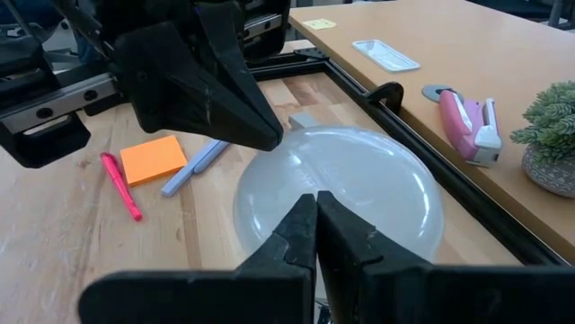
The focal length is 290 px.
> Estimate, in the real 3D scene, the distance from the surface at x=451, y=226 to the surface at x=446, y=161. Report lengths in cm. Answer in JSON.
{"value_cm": 9.3}
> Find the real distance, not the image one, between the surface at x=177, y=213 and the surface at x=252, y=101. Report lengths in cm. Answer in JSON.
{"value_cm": 23.5}
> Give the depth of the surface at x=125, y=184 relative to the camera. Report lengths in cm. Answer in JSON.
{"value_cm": 36.1}
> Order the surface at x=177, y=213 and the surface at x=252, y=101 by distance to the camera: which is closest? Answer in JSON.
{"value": "surface at x=252, y=101"}
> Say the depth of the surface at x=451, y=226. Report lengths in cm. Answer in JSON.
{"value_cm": 32.3}
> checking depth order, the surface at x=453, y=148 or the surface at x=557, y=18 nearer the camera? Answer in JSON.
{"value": "surface at x=453, y=148"}
